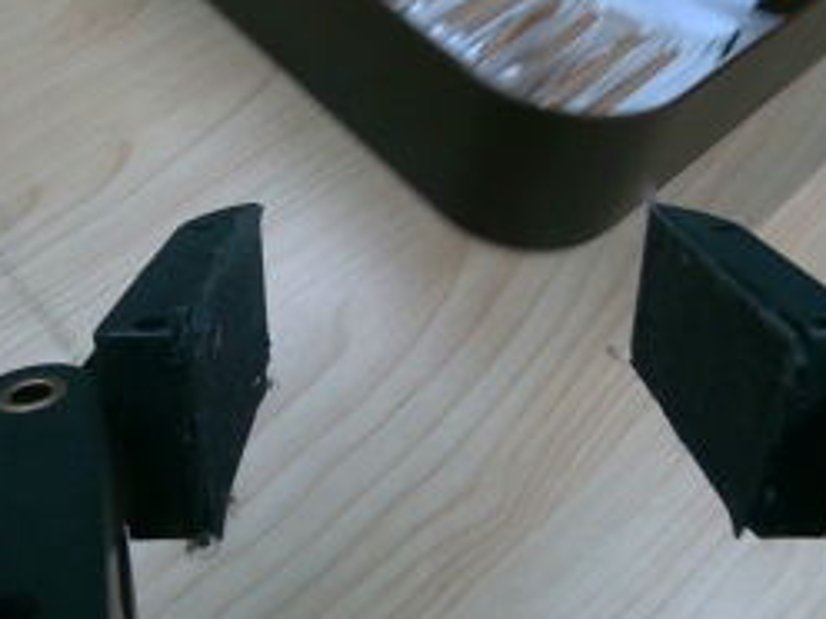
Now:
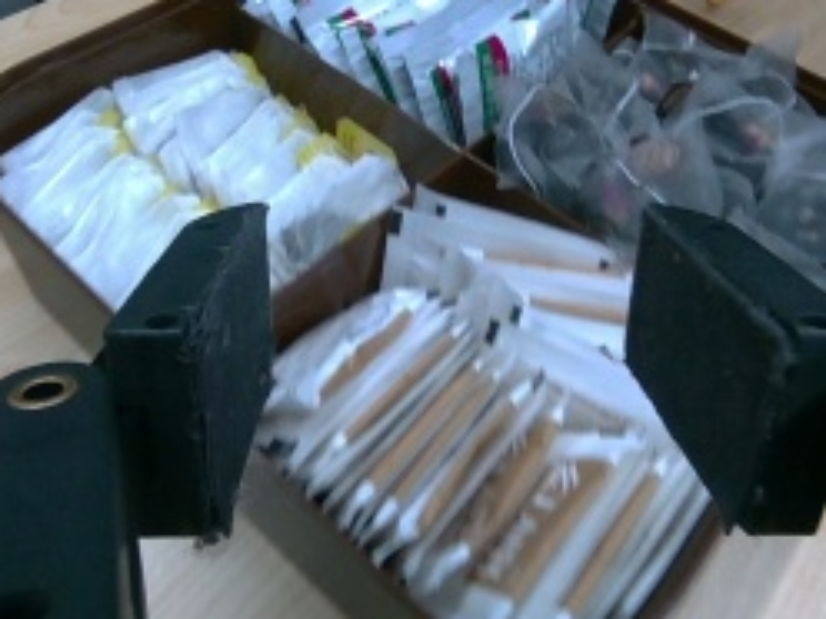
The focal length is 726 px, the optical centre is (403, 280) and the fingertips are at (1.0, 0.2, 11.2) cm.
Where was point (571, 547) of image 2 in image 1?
[599, 80]
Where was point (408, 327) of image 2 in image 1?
out of view
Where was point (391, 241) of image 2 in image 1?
out of view
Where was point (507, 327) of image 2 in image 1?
out of view
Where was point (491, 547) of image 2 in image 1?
[537, 73]
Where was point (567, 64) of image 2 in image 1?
out of view
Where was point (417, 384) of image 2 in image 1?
out of view
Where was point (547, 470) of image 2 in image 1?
[587, 37]
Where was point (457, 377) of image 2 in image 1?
out of view
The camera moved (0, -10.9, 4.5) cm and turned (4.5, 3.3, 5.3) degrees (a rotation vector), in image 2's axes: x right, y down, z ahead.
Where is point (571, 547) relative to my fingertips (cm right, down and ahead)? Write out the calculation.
Match in image 1: (599, 80)
Lens distortion: small
Corrected for the turn = (599, 80) rotated by (-4.5, -3.3, -5.3) degrees = (536, 128)
Shift in y = 128 - 547 = -419 px
Pixels from centre = 128 - 280 = -152 px
Depth = (focal length × move down - pixels from centre × move ahead) / shift = (726 × (-10.9) - (-152) × 4.5) / (-419) = (-7913.4 - (-684)) / (-419) = -7229.4 / (-419) = 17.3 cm
Right of the camera = (x - centre x) × depth / focal length = (571 - 403) × 17.3 / 726 = 4.0 cm
Down from the camera = (y - centre y) × depth / focal length = (547 - 280) × 17.3 / 726 = 6.4 cm
Offset = (right, down, depth) - fingertips = (4.0, 6.4, 17.3) - (1.0, 0.2, 11.2) = (3.0, 6.2, 6.1) cm
Would the fingertips close on that exact spot? no
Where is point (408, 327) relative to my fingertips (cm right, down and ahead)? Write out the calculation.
Match in image 1: out of view, so can't triangulate
Depth by eye ≈ 20.9 cm
Right of the camera = (x - centre x) × depth / focal length = (408 - 403) × 20.9 / 726 = 0.1 cm
Down from the camera = (y - centre y) × depth / focal length = (327 - 280) × 20.9 / 726 = 1.4 cm
Offset = (right, down, depth) - fingertips = (0.1, 1.4, 20.9) - (1.0, 0.2, 11.2) = (-0.9, 1.2, 9.7) cm
Would the fingertips close on that exact spot? no
